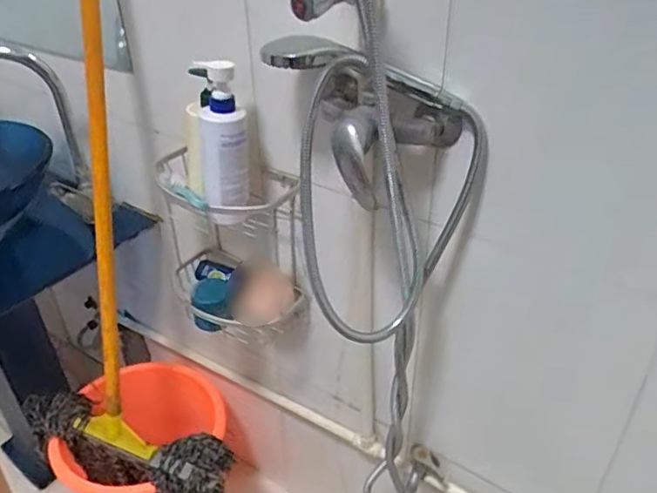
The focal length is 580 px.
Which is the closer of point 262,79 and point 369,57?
point 369,57

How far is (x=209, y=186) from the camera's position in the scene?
32.57 inches

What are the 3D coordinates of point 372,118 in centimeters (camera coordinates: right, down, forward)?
(4.7, -13.6, 62.1)

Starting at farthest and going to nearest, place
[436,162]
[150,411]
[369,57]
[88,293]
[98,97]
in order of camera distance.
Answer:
[88,293] → [150,411] → [98,97] → [436,162] → [369,57]

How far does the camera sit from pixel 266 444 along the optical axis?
4.379 ft

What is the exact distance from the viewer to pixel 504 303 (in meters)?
0.789

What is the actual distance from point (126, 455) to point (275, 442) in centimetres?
34.8

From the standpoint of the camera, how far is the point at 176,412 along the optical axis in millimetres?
1305

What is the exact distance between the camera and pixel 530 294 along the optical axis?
765 mm

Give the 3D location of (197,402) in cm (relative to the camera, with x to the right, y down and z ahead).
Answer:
(-28.7, 34.2, 127.1)

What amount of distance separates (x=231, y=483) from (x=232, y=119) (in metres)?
0.924

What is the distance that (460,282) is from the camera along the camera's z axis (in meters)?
0.796

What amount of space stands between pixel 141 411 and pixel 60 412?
0.223m

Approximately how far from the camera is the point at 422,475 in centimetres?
95.5

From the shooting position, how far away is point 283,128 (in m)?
0.780

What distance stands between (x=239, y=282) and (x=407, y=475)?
0.432 meters

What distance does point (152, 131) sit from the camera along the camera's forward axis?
1003 mm

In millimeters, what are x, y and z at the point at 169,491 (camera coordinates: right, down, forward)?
(-291, 449, 1063)

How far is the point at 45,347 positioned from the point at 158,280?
0.990 ft

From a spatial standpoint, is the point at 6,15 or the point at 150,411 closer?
the point at 6,15

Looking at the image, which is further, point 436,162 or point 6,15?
point 6,15

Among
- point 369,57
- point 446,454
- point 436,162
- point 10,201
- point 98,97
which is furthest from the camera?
point 10,201

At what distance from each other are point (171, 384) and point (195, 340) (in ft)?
0.418
